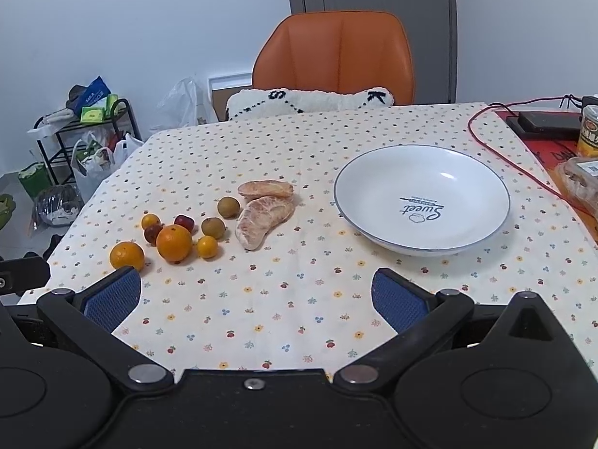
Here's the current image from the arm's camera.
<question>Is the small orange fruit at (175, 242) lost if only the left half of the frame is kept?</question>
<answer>no</answer>
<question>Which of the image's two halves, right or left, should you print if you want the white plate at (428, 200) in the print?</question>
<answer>right</answer>
